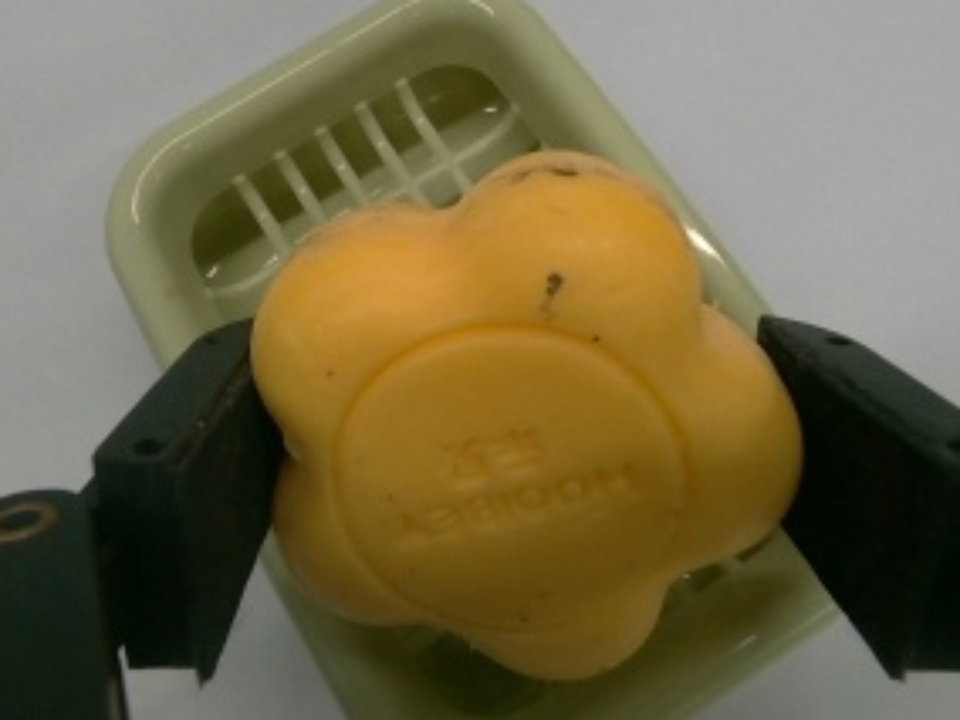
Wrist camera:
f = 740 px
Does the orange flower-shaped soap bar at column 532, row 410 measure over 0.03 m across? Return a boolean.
True
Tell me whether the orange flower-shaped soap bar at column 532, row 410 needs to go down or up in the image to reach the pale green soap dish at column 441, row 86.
Up
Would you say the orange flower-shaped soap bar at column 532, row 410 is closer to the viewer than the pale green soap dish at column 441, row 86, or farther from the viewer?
Closer
